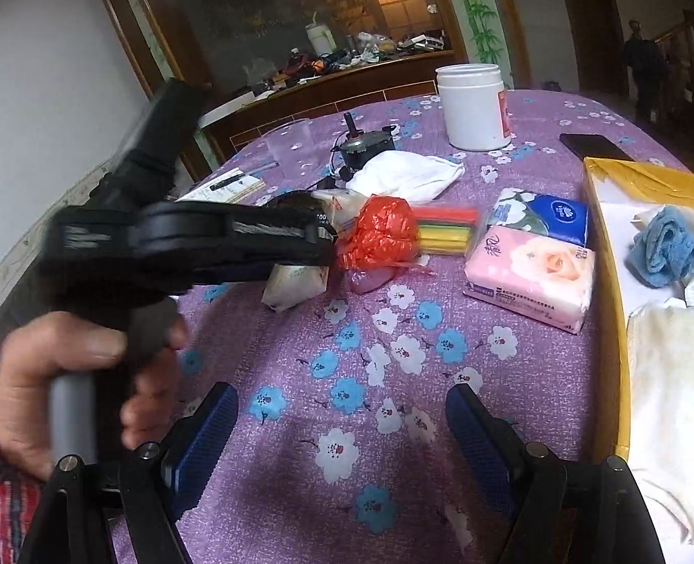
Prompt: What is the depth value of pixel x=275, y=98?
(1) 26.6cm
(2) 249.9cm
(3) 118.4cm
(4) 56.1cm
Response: 3

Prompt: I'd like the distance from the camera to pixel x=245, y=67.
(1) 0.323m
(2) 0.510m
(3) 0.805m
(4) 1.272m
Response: 4

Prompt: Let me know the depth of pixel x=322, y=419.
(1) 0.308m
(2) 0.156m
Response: 2

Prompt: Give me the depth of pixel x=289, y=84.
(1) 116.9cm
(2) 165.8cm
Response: 1

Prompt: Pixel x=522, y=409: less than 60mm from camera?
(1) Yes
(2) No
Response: 2

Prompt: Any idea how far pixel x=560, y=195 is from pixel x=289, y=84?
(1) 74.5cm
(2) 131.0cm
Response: 2

